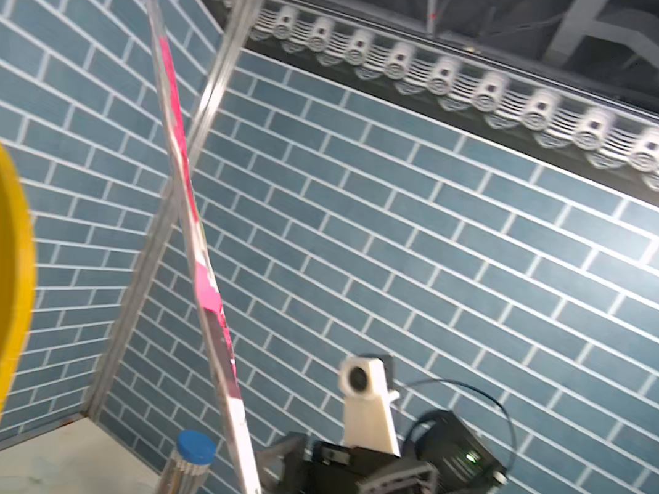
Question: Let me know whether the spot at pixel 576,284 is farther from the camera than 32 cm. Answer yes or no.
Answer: Yes.

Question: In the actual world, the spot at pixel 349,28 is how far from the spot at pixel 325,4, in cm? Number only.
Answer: 6.6

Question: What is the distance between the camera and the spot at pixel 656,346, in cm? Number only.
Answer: 69.9

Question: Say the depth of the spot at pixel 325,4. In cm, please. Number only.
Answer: 81.8

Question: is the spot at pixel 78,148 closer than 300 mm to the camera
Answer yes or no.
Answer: No.

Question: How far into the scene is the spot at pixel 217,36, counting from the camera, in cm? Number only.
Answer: 81.6

